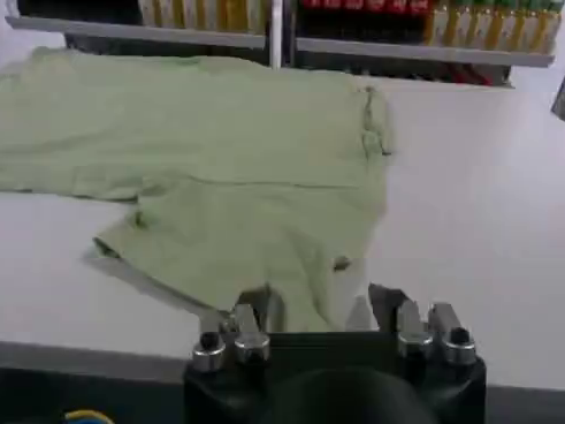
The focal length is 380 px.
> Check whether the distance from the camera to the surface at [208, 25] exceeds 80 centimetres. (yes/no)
yes
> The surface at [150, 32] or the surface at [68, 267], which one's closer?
the surface at [68, 267]
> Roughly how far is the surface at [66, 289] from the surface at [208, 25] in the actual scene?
approx. 124.6 centimetres
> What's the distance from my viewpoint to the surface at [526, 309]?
approx. 24.1 centimetres
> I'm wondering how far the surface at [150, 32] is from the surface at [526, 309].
approx. 138.1 centimetres
